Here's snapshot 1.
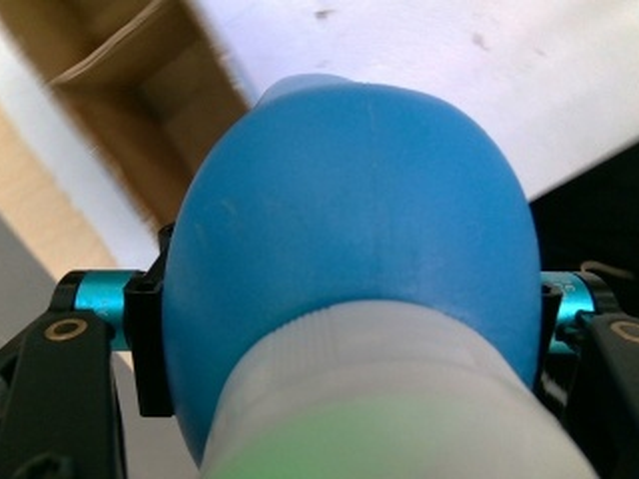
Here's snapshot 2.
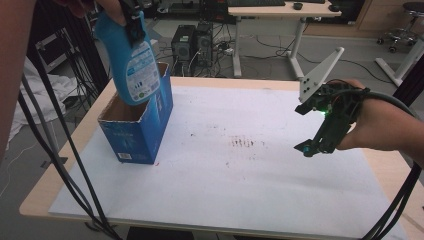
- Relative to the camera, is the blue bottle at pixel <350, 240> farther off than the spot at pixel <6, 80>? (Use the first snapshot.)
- no
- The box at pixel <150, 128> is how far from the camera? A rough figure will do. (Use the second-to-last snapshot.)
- 0.38 m
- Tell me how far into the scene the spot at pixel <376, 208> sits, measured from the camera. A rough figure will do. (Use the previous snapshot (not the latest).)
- 0.08 m
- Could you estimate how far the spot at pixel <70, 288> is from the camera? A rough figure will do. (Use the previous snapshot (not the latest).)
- 0.09 m
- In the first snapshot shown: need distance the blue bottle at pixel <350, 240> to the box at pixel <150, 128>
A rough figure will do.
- 0.35 m
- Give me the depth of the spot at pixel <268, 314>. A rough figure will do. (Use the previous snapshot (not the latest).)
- 0.07 m
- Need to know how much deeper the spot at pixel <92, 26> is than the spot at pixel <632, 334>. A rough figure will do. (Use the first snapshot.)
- 0.29 m
